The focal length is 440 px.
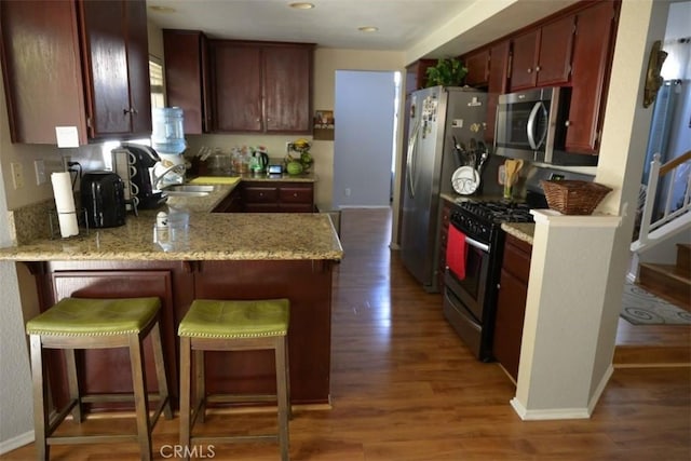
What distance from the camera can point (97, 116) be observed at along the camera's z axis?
1.96m

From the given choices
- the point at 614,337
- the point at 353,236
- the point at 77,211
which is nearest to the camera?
the point at 77,211

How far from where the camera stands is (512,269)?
2537 millimetres

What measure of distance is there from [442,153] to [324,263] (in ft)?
6.70

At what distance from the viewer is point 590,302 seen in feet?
7.34

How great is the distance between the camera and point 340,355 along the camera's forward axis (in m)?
2.86

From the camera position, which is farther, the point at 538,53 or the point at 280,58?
the point at 280,58

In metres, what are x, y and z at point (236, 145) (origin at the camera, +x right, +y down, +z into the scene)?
(-1.27, -1.00, 5.17)

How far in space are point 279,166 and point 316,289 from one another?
3035 millimetres

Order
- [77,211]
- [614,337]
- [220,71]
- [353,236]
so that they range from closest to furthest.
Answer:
[77,211], [614,337], [220,71], [353,236]

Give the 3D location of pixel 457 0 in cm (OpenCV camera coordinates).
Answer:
(74, -151, 291)

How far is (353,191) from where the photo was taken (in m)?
7.88

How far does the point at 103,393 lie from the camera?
217 cm

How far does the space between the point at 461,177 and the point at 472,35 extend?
1094mm

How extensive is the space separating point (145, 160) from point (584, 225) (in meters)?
2.48

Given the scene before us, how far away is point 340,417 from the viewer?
2.27 m

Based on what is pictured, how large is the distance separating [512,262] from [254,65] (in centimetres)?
350

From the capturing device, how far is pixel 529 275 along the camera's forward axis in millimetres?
2326

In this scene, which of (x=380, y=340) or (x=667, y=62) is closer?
(x=380, y=340)

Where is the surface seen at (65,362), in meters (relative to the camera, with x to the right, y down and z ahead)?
(-1.33, 0.63, 2.11)

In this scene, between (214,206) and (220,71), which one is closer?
(214,206)

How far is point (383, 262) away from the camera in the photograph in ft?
16.1

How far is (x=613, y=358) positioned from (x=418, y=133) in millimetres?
2382
